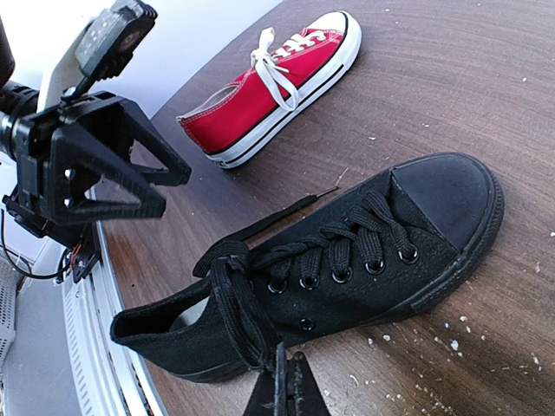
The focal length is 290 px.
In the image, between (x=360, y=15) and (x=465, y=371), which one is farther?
(x=360, y=15)

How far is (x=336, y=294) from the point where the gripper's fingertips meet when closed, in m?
0.049

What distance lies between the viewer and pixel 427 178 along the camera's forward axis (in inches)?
5.74

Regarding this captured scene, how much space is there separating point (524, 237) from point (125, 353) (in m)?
0.349

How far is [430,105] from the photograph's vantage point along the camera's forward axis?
22.3 centimetres

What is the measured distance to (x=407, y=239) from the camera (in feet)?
0.427

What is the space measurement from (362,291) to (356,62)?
277 mm

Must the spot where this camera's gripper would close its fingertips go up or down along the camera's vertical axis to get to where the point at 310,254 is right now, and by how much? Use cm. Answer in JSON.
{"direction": "up", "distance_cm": 3.1}

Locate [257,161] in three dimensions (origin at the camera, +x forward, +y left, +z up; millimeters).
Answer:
(294, 24, 45)

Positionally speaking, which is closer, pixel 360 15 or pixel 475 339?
pixel 475 339

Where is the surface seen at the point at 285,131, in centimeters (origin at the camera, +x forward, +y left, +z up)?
(29.9, -0.4, 7.8)

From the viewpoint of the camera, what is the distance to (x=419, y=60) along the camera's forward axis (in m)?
0.259

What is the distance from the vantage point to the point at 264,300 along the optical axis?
0.140 meters

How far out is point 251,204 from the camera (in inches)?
10.46

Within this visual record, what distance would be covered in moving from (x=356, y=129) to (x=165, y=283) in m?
0.233

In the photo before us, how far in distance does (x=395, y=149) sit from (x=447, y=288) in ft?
0.415

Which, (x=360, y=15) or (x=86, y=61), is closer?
(x=86, y=61)

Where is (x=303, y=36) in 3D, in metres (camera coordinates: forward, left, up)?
(0.310, -0.026, 0.202)

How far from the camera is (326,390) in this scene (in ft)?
0.491

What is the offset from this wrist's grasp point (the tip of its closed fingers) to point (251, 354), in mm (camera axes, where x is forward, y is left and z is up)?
(29, 16, -13)

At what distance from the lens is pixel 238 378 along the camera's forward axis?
179 millimetres

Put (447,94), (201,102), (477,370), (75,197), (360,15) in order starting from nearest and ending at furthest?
(477,370) < (75,197) < (447,94) < (360,15) < (201,102)

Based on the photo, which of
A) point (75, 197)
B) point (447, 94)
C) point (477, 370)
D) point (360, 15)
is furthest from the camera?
point (360, 15)

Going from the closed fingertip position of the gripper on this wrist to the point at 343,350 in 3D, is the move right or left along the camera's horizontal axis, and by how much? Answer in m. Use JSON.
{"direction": "right", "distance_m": 0.035}

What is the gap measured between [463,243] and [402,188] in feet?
0.148

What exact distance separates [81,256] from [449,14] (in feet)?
2.071

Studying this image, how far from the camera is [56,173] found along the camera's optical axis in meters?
0.138
